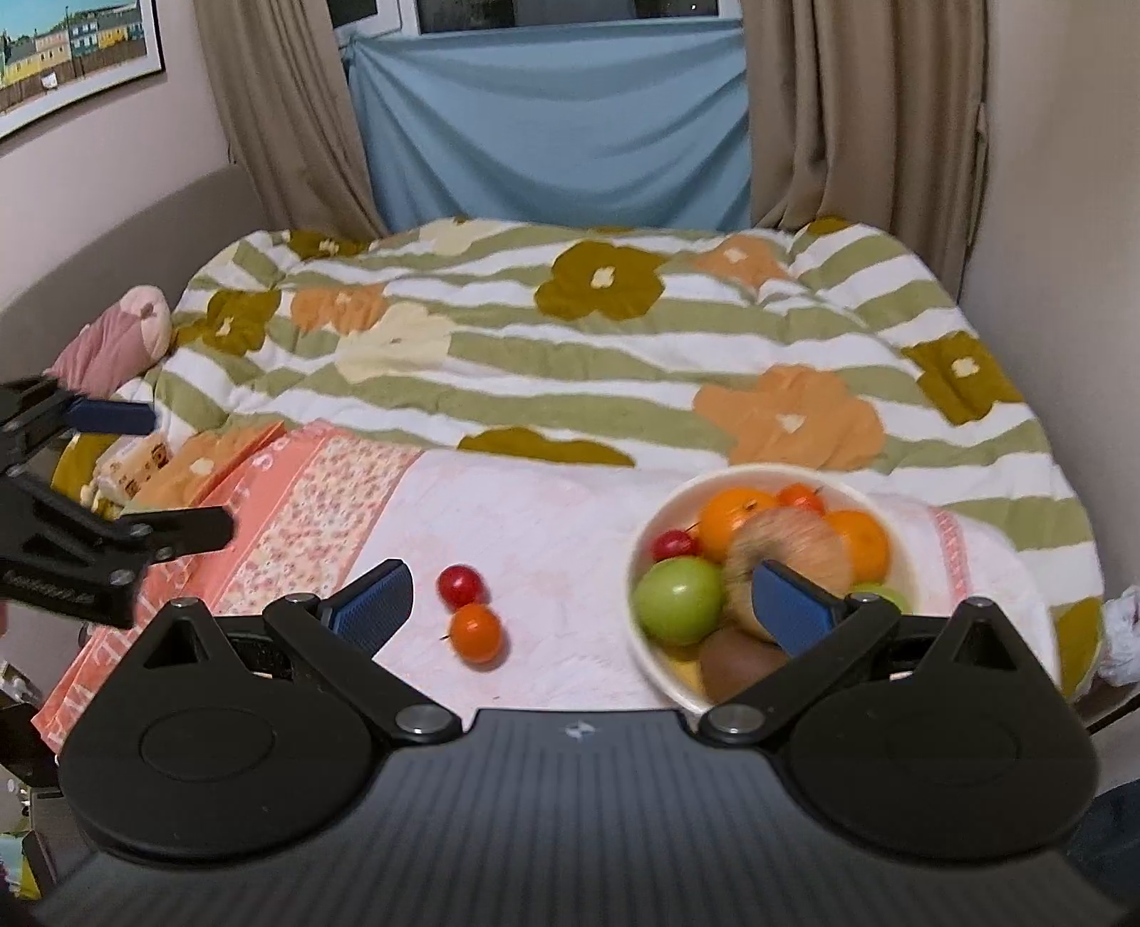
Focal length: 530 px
In this image, the depth of the cream bowl is roughly 0.279 metres.
In this image, the depth of the striped flowered quilt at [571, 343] is roughly 0.883 metres.
In this image, the depth of the small orange fruit at [476, 633] is roughly 0.298 metres.
In this image, the depth of the small red fruit at [462, 585] is roughly 0.332 metres.
In this image, the depth of the pale cloth is roughly 0.399 metres.
In this image, the depth of the green apple is roughly 0.280 metres.
